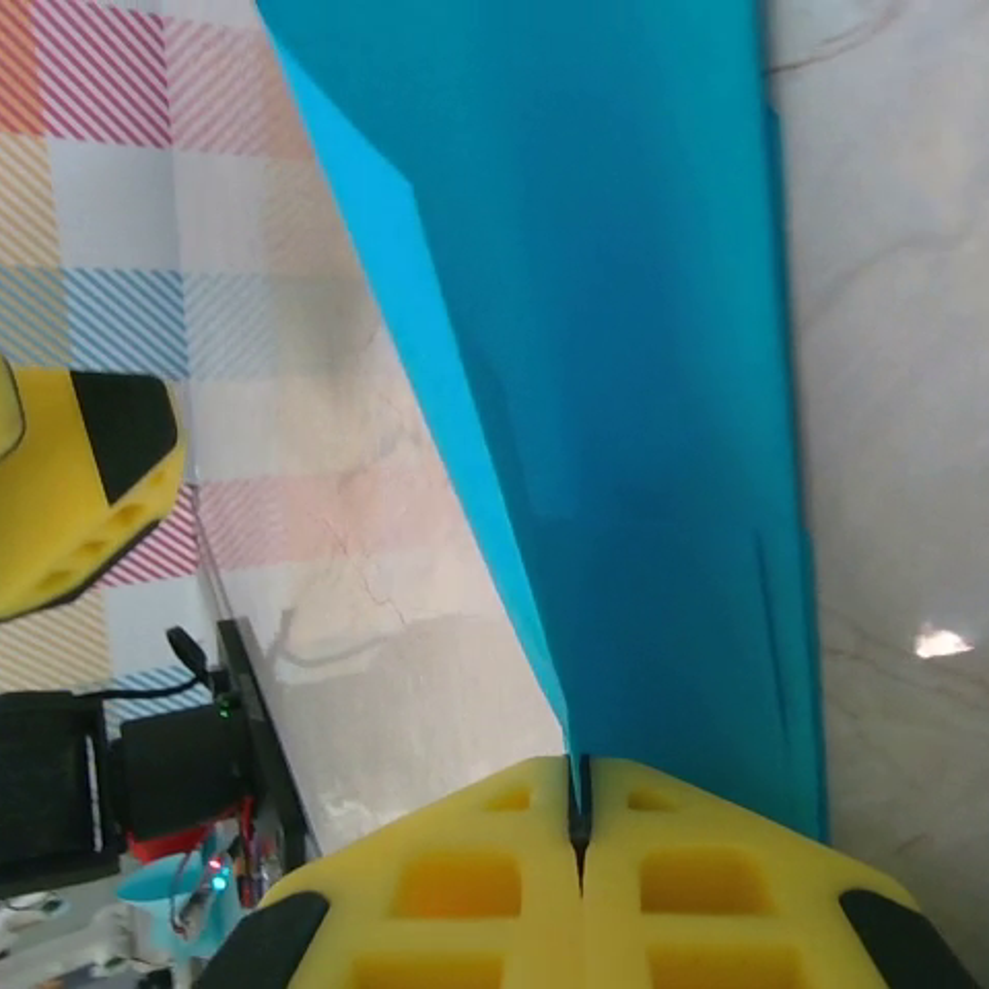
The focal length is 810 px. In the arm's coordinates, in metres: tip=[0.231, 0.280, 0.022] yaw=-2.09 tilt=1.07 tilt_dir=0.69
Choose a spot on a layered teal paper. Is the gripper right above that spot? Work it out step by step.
Layered teal paper: pixel (549, 169)
Going straight down, the gripper lands at: (686, 769)
Gap right in the picture: about -0.001 m
Gap up in the picture: about 0.070 m
Picture right, in the arm's axes = (cos(yaw), sin(yaw)) = (cos(-2.09), sin(-2.09)) = (-0.496, -0.868)
Picture up, in the arm's axes = (-sin(yaw), cos(yaw)) = (0.868, -0.496)
Move = gap right * picture right + gap up * picture up = -0.001 * (-0.496, -0.868) + 0.070 * (0.868, -0.496) = (0.061, -0.034) m
Target = tip + move = (0.231, 0.280) + (0.061, -0.034) = (0.292, 0.246) m
Distance to move = sqrt(0.061^2 + (-0.034)^2) = 0.070 m
Lined up (within 0.02 m)? 0.070 >= 0.02, so no
